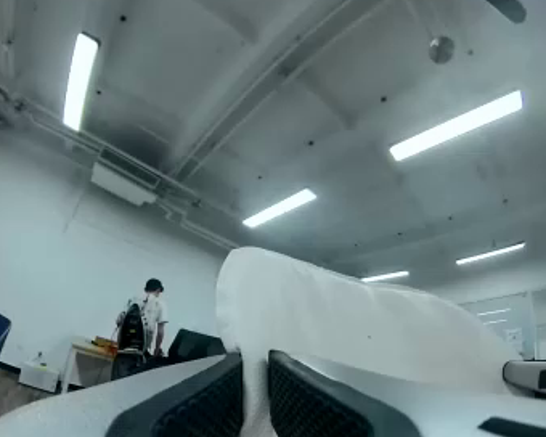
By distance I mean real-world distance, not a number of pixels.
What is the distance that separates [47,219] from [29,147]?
3.924 ft

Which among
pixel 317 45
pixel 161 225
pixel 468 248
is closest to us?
pixel 317 45

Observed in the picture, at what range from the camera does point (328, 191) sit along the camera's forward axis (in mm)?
4001

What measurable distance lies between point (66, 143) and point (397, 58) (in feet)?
14.566

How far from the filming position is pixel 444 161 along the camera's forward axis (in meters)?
3.068

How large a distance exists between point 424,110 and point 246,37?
81.55 inches

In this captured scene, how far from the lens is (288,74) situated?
2.214m

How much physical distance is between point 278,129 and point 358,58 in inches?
49.17

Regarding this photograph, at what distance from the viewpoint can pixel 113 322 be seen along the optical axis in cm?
281.1

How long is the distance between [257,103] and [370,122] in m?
1.351

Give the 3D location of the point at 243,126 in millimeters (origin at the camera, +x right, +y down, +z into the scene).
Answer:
(-364, -1185, 3004)

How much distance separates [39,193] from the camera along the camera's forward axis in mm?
2556

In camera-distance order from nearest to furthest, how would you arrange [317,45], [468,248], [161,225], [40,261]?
[317,45] < [40,261] < [161,225] < [468,248]

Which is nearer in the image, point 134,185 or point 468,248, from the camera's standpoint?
point 134,185

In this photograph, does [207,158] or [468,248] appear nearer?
[207,158]

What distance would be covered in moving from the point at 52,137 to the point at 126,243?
6.900 feet

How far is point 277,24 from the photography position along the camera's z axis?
5.923ft

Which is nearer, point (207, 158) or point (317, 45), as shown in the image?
point (317, 45)

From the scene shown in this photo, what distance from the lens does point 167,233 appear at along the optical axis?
3.820 m

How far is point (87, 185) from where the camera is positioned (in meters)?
3.106

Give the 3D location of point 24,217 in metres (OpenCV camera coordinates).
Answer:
(-3.329, -0.065, 2.342)

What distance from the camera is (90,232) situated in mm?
2975

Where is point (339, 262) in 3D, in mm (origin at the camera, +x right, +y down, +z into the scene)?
(1701, 1109, 6070)
